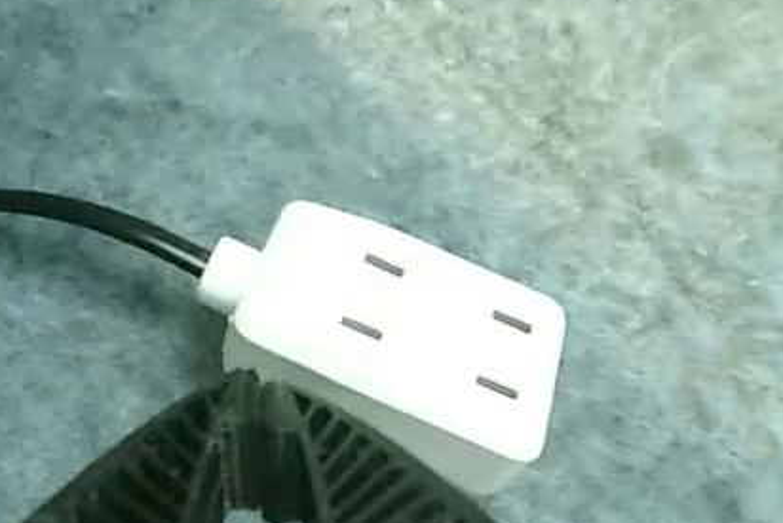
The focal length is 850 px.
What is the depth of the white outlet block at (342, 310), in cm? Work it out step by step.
True size ≈ 5.7 cm
Endpoints: (217, 248), (549, 414)
Size in the image = √((549 - 217)² + (414 - 248)²) = 371 px
Distance from the camera = focal length × true size / size in the image = 850 × 5.7 / 371 = 13.1 cm
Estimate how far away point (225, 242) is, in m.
0.138
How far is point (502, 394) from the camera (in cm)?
12.6
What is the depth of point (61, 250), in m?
0.150
